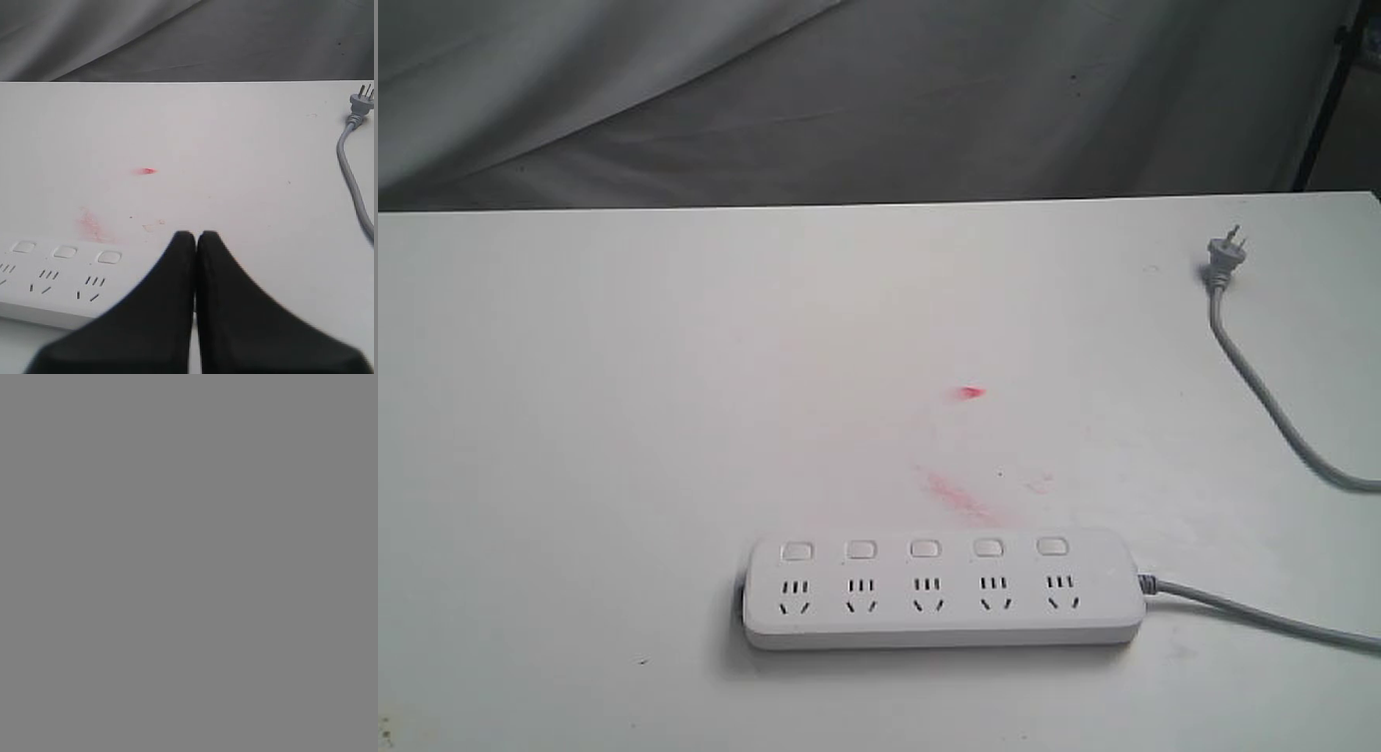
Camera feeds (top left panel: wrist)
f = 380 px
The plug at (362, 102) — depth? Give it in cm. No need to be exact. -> 49 centimeters.
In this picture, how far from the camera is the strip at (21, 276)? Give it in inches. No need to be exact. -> 13 inches.
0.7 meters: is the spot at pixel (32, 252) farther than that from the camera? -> No.
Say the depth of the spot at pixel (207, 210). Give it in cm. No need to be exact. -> 40 centimeters.
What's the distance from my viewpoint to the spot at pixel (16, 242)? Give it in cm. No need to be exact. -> 36 centimeters.
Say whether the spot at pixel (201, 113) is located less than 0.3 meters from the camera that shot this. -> No.
